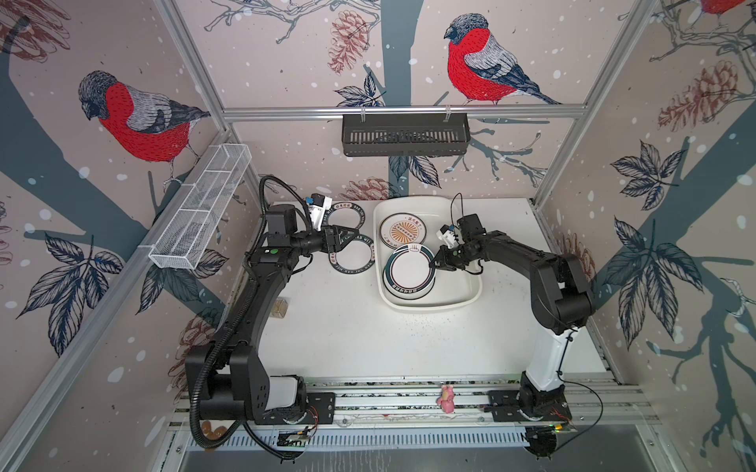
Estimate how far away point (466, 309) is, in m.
0.92
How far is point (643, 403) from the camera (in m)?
0.76
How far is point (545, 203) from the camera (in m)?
1.24
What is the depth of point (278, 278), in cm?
55.5
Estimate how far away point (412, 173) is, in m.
1.18
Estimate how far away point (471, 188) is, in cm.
123.2
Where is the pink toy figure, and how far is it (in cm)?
(445, 400), 73.5 cm
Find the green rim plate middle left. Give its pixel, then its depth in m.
(356, 257), 1.089 m
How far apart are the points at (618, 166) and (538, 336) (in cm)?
56.6
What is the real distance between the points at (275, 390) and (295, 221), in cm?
34.6
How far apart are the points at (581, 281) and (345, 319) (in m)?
0.66
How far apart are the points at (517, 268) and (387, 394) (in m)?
0.49
